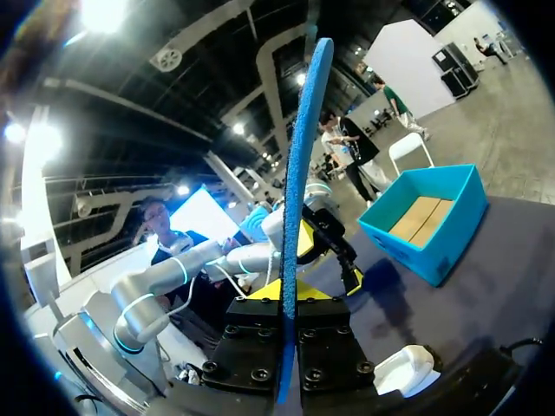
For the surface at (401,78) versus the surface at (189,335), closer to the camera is the surface at (189,335).
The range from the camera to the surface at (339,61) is 504 cm.
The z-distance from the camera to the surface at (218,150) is 618 cm.
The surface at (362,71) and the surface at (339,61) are 104 cm apart.
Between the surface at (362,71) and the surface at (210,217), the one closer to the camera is the surface at (210,217).
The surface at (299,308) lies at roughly 8 cm from the camera.
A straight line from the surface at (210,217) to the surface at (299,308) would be 194 cm long.
